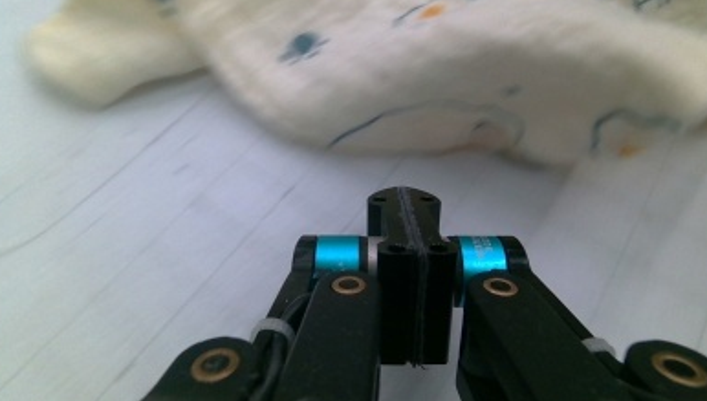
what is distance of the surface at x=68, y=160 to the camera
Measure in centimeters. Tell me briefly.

Approximately 14.4 centimeters.

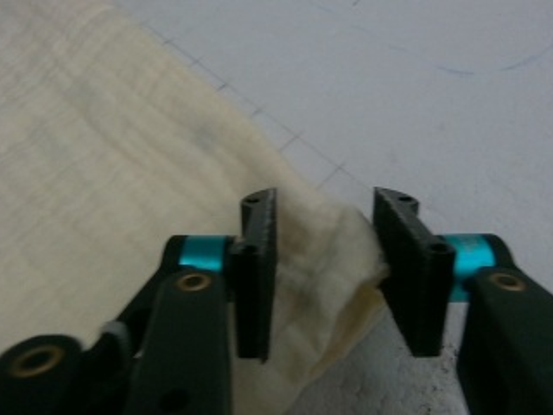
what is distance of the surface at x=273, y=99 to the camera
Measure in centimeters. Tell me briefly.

Approximately 14.3 centimeters.

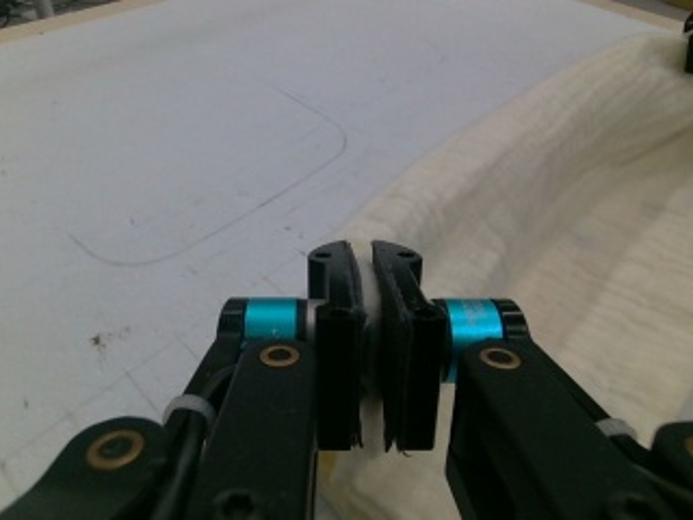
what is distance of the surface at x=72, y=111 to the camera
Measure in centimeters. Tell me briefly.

Approximately 24.0 centimeters.

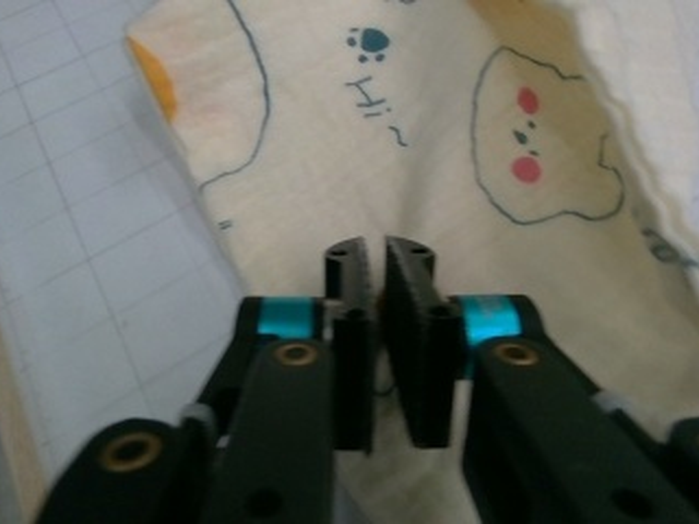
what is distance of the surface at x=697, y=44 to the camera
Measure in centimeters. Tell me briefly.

Approximately 15.4 centimeters.

